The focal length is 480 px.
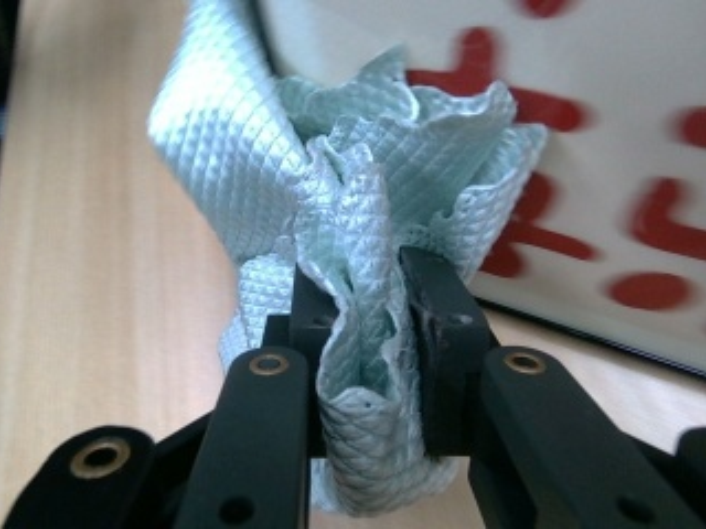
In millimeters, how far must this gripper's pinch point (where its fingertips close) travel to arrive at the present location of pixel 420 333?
31

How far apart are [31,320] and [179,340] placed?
0.07m

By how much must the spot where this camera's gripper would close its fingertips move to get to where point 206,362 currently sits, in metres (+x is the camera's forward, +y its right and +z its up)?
(0.040, -0.051, -0.023)

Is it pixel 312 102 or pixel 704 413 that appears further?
pixel 704 413

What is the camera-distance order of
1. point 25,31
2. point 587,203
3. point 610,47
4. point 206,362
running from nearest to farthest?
point 610,47
point 587,203
point 206,362
point 25,31

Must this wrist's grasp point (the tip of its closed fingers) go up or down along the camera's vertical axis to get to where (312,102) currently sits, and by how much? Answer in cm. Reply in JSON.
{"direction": "up", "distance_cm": 3.7}

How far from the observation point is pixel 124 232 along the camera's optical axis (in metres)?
0.19

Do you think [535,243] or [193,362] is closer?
[535,243]

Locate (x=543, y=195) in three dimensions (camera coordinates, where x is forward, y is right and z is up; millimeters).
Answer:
(83, 32, 12)

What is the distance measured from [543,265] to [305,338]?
0.06 meters

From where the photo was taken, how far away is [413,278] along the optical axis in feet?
0.29

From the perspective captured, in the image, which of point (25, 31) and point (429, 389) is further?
point (25, 31)

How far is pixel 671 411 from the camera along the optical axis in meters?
0.11

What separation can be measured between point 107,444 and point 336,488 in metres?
0.04

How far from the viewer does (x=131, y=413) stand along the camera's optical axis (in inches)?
6.04

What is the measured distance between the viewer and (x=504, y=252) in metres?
0.10

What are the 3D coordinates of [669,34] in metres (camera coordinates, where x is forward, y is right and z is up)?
(0.065, 0.042, 0.031)

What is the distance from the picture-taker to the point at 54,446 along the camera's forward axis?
0.16 meters

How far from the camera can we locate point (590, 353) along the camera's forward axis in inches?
4.72

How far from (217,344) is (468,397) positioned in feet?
0.31

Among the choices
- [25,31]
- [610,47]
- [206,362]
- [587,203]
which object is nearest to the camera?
[610,47]

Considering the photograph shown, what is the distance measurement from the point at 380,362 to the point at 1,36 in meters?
0.32

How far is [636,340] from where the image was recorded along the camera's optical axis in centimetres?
11.1

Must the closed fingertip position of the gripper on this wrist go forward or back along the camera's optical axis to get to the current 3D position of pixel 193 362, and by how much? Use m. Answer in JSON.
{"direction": "forward", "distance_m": 0.041}

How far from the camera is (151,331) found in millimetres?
164

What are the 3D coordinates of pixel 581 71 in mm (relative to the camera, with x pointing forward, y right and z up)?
(74, 35, 29)
